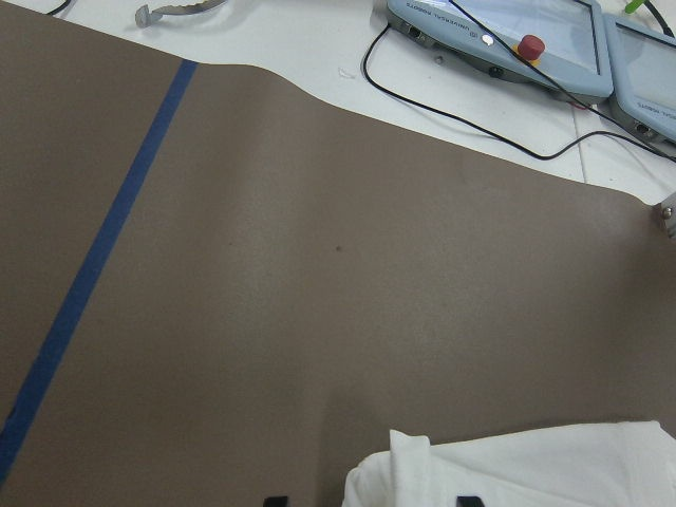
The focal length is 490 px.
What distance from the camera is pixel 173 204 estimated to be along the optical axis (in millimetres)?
273

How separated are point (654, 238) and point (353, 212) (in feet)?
0.782

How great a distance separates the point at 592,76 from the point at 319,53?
1.107ft

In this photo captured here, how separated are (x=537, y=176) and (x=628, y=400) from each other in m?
0.166

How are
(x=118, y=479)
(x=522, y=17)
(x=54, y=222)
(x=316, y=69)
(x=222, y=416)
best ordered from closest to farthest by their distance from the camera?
(x=118, y=479)
(x=222, y=416)
(x=54, y=222)
(x=316, y=69)
(x=522, y=17)

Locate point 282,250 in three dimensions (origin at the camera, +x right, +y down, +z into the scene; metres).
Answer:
(-0.032, -0.003, 0.277)

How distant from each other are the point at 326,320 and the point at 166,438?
3.78 inches

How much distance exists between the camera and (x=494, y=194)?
34.6 centimetres

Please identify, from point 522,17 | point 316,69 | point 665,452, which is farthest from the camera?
point 522,17

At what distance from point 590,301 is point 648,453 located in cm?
9.4

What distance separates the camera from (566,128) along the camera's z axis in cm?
59.0

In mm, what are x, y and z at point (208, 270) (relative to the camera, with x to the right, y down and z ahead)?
(-68, 8, 259)

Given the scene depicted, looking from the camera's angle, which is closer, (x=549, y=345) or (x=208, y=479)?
(x=208, y=479)

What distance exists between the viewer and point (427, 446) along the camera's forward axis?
231 millimetres

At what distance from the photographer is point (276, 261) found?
0.273 metres

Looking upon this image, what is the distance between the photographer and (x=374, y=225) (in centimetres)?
30.4

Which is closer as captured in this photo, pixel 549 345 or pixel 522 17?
pixel 549 345

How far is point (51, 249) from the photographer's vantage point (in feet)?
0.792

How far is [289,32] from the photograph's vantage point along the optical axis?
1.777 feet

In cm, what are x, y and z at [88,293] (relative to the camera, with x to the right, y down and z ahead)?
(-12.0, 1.8, 23.6)

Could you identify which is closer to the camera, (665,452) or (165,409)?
(165,409)

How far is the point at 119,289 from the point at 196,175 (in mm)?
82

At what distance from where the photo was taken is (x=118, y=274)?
0.245m
